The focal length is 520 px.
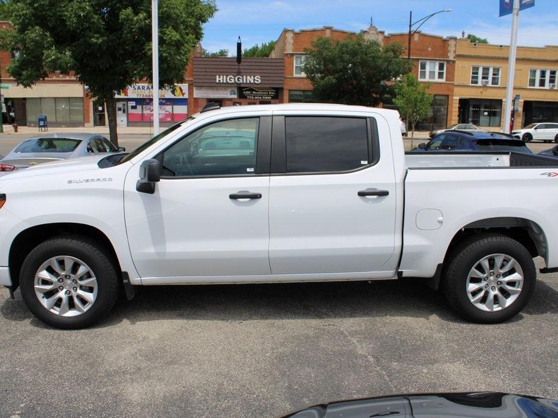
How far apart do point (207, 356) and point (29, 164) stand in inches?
305

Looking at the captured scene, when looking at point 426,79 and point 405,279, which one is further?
point 426,79

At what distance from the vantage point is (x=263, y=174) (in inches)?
175

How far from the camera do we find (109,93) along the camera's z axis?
16.2m

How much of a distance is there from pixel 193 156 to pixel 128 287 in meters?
1.27

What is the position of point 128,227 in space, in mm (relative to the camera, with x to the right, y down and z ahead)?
(-1271, 155, 4407)

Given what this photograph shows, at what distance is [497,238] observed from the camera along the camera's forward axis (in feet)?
15.1

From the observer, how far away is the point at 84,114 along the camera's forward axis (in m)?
48.0

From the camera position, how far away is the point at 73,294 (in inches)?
177

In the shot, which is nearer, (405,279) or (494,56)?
(405,279)

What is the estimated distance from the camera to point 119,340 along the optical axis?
14.3ft

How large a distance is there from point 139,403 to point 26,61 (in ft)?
47.7

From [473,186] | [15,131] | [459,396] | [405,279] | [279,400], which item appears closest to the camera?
[459,396]

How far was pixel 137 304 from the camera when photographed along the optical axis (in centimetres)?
520

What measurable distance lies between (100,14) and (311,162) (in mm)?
12502

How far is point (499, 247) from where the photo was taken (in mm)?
4555

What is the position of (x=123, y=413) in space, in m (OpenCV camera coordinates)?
(-0.99, 1.30, 3.32)

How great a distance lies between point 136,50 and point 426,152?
1151cm

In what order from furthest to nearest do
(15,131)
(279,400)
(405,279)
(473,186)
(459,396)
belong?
(15,131) → (405,279) → (473,186) → (279,400) → (459,396)

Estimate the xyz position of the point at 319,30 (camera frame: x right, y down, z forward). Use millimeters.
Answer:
(3454, -15256, 44225)

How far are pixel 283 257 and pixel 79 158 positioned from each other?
2.38m

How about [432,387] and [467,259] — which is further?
[467,259]

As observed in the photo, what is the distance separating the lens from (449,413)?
2.02 metres
